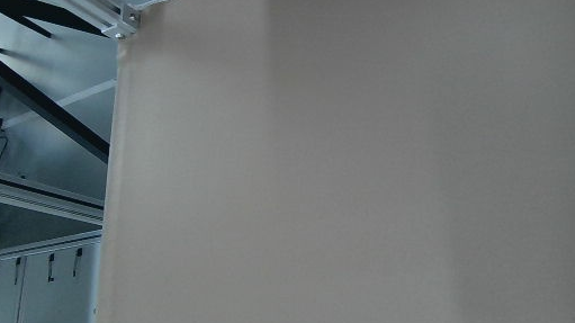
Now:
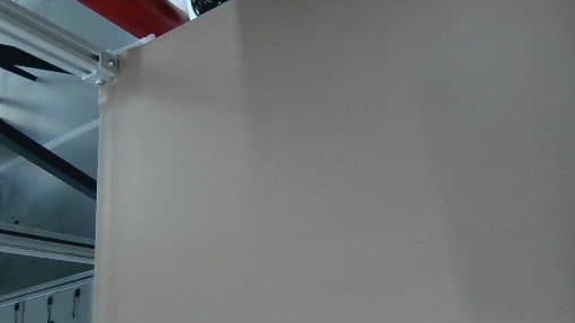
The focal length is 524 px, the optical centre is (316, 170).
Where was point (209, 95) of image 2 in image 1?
[231, 57]
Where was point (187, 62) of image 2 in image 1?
[210, 22]
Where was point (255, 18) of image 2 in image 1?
out of view
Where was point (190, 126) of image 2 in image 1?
[209, 88]
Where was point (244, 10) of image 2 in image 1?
out of view
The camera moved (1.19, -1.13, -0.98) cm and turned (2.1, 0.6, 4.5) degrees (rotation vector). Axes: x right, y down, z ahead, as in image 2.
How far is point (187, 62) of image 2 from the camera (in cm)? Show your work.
Same point in image 1: (210, 22)
Lens distortion: small
Corrected for the turn = (210, 22) rotated by (-2.1, -0.6, -4.5) degrees = (195, 51)
Shift in y = 51 - 62 = -11 px
Pixels from centre = 51 - 170 = -119 px
Depth = (focal length * move down - pixels from centre * move ahead) / shift = (524 * (-1.13) - (-119) * (-0.98)) / (-11) = (-592.12 - 116.62) / (-11) = -708.74 / (-11) = 64.4 cm
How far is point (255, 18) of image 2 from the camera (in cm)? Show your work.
Same point in image 1: out of view, so can't triangulate
Depth by eye ≈ 58.4 cm
